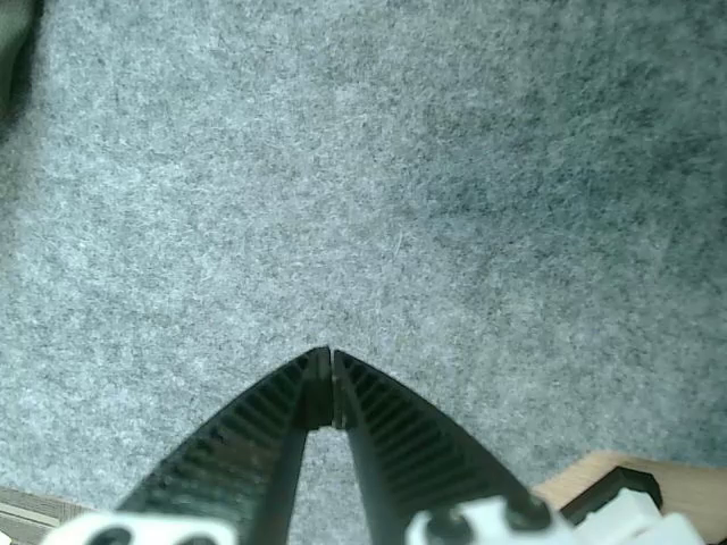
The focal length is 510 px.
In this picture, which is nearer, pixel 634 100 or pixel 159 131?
pixel 634 100

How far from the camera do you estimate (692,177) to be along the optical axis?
0.520ft

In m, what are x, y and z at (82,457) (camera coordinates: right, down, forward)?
(-0.119, 0.078, 0.220)

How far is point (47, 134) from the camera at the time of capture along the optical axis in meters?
0.183

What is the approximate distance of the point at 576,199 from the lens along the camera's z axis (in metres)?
0.165

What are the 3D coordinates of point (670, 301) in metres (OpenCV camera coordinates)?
(0.102, 0.009, 0.169)

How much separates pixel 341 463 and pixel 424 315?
2.86 inches

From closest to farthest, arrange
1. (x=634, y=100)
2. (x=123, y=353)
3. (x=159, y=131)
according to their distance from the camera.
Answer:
(x=634, y=100), (x=159, y=131), (x=123, y=353)

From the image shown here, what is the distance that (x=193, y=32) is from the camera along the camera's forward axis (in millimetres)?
166

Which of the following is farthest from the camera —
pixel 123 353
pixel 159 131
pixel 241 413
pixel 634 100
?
pixel 123 353

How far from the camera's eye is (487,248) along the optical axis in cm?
17.3

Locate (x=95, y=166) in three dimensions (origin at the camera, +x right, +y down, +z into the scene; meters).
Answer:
(-0.095, -0.038, 0.184)

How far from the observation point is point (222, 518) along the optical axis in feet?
0.254

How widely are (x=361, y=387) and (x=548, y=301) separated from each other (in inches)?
3.43

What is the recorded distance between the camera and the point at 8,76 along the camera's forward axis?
0.567ft

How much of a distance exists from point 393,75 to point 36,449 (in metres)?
0.213

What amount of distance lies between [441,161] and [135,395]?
151mm

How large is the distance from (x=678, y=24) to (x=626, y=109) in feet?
0.086

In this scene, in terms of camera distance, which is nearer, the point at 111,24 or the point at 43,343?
the point at 111,24

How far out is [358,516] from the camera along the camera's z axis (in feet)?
0.692

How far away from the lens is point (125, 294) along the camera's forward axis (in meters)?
0.196

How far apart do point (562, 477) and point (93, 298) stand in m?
0.191

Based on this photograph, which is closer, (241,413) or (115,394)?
(241,413)
